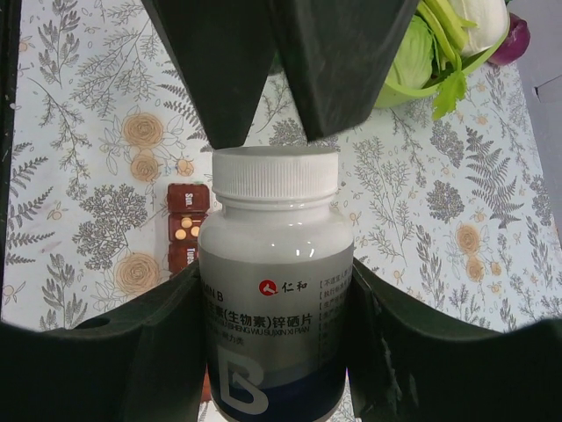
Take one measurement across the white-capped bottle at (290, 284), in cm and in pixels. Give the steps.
True size ≈ 4.4 cm
Edges: (203, 284), (349, 284)
Apparent size = 349 - 203 = 146 px
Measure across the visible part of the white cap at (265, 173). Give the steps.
True size ≈ 3.6 cm
Edges: (212, 173), (337, 173)
Apparent size = 337 - 212 = 125 px
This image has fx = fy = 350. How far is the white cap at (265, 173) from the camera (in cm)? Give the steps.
Distance from the camera = focal length * true size / apparent size = 350 * 3.6 / 125 = 10.1 cm
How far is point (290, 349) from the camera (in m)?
0.10
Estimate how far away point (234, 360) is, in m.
0.10
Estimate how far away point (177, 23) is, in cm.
12.1
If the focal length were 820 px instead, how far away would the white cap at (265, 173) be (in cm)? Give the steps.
Distance from the camera = focal length * true size / apparent size = 820 * 3.6 / 125 = 23.6 cm
